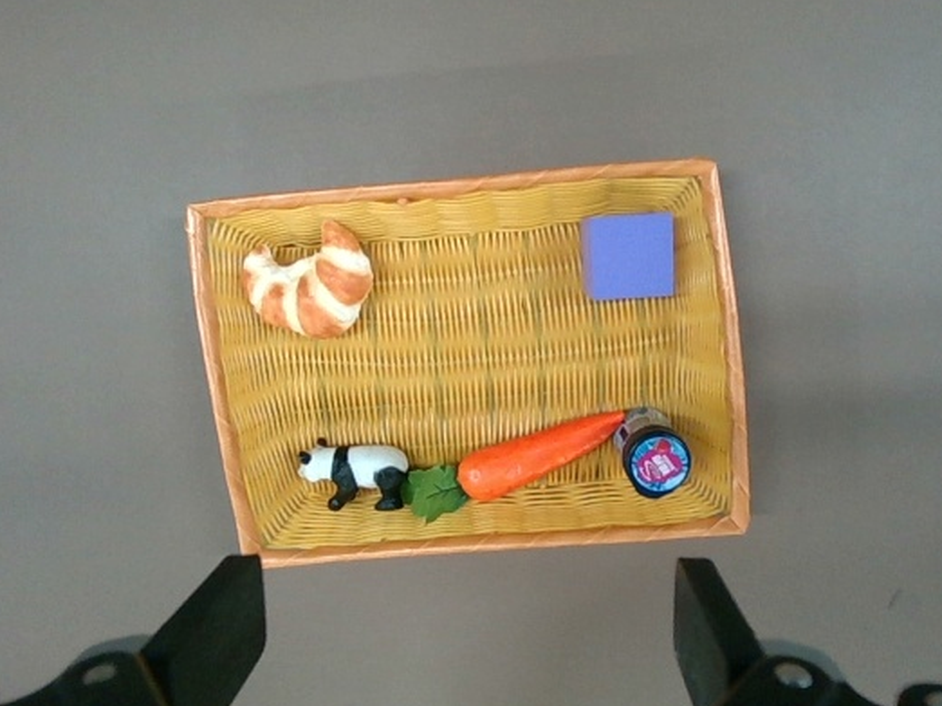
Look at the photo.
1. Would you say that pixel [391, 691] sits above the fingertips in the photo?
no
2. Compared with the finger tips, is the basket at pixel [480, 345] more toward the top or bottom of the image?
top
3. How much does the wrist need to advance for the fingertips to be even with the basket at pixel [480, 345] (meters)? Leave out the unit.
0.418
